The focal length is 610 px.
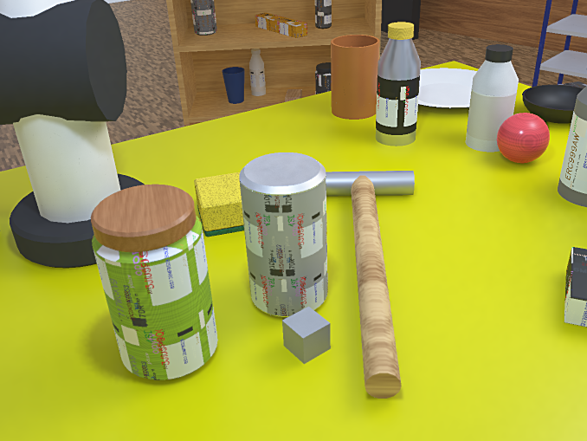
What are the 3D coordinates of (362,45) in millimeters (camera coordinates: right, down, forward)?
(97, -248, 865)

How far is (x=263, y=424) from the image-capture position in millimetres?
408

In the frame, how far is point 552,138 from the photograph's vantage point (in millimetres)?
779

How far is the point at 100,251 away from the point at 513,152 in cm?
49.3

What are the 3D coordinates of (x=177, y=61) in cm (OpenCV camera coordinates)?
(-35.9, -49.1, 188.3)

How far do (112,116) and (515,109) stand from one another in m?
0.578

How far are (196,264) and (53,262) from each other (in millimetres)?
222

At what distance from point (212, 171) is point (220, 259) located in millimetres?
190

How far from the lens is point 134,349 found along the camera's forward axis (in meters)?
0.428

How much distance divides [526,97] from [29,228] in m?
0.659

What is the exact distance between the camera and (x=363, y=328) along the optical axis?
45.7cm

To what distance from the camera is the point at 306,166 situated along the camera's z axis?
46.3 centimetres

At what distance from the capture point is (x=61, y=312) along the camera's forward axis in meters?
0.519

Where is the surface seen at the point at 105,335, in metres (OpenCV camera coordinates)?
(-0.152, 0.093, 0.491)

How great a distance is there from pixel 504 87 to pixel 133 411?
1.771 ft

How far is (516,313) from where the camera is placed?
19.44 inches

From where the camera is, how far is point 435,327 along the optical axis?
0.484 m

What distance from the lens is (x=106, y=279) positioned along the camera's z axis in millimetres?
404
